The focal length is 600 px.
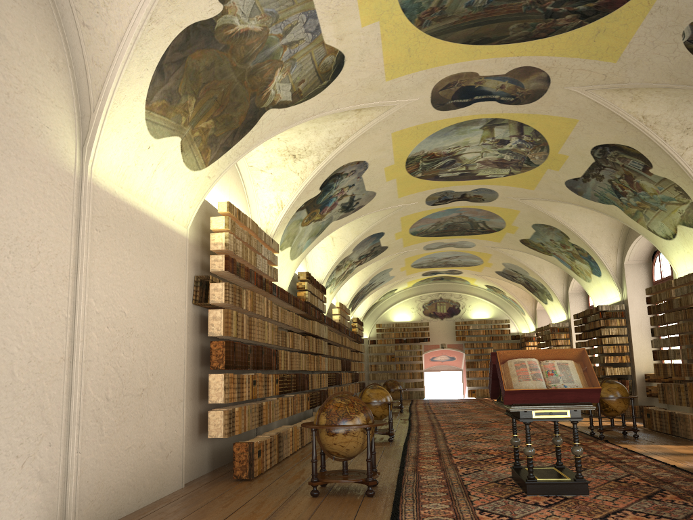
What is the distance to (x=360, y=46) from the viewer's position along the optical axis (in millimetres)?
10009

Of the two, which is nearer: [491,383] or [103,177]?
[103,177]

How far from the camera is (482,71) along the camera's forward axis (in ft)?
38.7

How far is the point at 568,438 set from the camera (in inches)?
569

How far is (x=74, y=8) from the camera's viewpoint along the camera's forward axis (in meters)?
6.73

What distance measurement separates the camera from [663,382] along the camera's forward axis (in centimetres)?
1879

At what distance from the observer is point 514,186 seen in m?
18.8

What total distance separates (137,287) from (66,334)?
1647 millimetres

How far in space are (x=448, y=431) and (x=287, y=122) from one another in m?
10.1

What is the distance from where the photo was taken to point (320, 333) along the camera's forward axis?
795 inches

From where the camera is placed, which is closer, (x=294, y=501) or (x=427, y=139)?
(x=294, y=501)

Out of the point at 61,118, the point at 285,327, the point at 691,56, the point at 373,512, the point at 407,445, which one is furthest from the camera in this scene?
the point at 285,327

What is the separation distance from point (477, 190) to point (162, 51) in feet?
45.5

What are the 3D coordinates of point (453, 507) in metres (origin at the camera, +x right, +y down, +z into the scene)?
(1.33, 2.93, 7.47)

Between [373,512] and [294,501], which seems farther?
[294,501]

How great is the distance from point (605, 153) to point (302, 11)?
9.32m

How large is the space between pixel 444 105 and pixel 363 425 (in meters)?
7.75

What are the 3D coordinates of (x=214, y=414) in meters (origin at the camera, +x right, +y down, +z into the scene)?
(-2.22, 2.38, 10.07)

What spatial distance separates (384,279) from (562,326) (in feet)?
31.1

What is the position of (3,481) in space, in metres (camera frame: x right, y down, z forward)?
(-3.17, 1.93, 5.53)

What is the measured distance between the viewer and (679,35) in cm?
977

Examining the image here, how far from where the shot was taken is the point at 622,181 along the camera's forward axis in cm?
1561

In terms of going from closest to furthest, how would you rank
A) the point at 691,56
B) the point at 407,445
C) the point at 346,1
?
the point at 346,1
the point at 691,56
the point at 407,445
